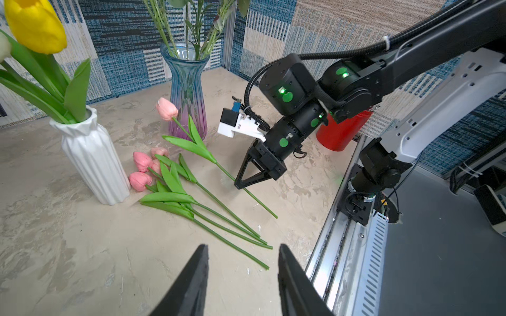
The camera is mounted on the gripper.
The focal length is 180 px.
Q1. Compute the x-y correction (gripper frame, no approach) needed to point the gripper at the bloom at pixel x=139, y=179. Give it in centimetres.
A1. left by 21.4, down by 12.0

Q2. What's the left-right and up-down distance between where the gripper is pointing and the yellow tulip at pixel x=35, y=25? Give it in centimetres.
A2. left by 16.0, up by 10.9

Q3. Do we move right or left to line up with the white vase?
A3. left

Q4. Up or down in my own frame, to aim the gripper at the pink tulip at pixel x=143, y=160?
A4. down

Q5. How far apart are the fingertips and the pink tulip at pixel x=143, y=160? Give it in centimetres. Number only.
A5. 34.9

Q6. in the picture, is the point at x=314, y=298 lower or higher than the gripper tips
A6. lower

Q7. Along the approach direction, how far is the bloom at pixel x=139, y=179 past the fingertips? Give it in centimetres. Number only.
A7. 23.9

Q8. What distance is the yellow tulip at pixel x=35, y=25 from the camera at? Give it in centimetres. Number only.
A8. 13.5

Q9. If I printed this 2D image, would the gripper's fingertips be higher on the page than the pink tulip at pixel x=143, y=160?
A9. no

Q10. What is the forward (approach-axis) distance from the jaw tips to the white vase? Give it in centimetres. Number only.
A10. 16.9

